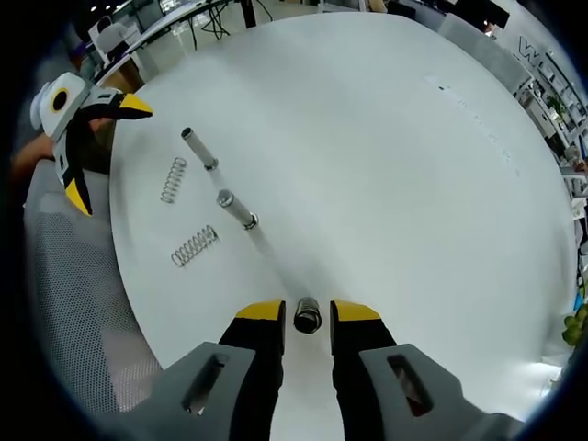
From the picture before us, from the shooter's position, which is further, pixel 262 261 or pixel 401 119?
pixel 401 119

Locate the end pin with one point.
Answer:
[308,317]

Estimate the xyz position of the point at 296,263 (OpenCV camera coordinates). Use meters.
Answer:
(-0.004, 0.038, 0.159)

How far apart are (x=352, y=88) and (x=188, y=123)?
234 millimetres

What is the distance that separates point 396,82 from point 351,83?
0.277 feet

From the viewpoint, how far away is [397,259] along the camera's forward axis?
0.509ft

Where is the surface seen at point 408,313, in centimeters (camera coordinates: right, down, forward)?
(9.5, 8.6, 14.0)

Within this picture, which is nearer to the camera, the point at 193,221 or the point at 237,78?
the point at 193,221

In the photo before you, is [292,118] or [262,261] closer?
[262,261]

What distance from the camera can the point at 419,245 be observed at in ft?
0.52

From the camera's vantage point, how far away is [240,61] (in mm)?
265

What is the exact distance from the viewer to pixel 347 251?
160 millimetres

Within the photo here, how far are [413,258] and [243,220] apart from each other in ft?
0.50

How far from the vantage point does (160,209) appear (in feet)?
0.59

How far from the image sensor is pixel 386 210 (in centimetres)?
16.9

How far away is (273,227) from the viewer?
0.17m

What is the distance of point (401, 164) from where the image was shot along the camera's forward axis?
18.3 cm

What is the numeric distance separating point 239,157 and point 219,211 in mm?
62
